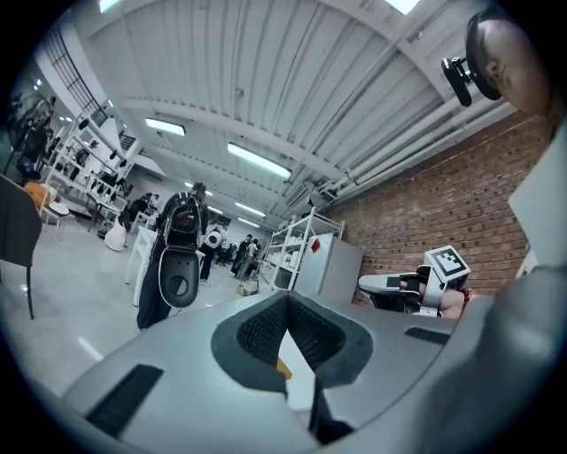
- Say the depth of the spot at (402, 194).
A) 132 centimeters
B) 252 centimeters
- A)
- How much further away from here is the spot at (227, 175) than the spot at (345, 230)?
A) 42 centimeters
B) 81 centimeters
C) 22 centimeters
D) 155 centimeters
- D)
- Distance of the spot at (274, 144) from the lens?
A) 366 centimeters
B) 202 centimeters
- B)
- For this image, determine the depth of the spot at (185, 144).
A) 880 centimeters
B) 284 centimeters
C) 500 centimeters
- B)
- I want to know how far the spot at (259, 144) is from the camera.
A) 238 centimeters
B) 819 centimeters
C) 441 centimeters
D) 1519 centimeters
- A)
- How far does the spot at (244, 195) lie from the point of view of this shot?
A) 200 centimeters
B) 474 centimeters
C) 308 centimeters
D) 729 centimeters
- B)
